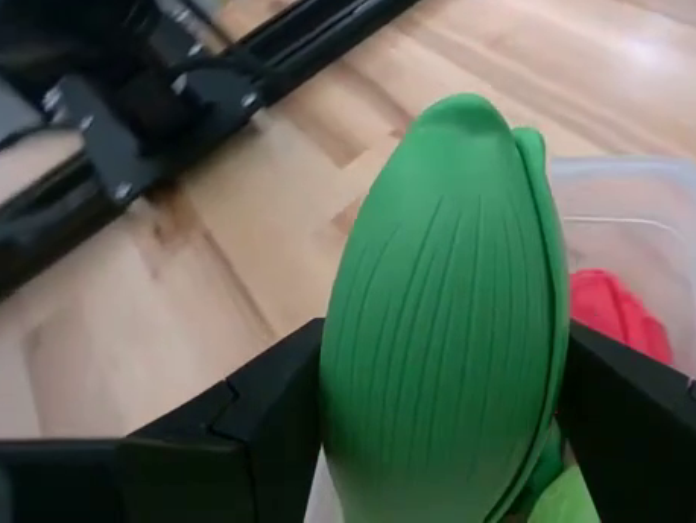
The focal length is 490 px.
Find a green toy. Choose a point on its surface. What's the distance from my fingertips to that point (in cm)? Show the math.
Where the fingertips would meet: pixel (449, 336), depth ≈ 10.9 cm
Green toy: pixel (444, 342), depth ≈ 7.9 cm
Forward = object depth − fingertip depth = 7.9 − 10.9 = -3.0 cm
Right of the fingertips ≈ -0.4 cm
Down from the fingertips ≈ -0.4 cm
Straight-line distance = √(forward² + right² + down²) = √((-3.0)² + (-0.4)² + (-0.4)²) = 3.1 cm
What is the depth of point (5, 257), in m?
0.34
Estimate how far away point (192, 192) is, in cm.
35.5
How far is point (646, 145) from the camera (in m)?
0.28
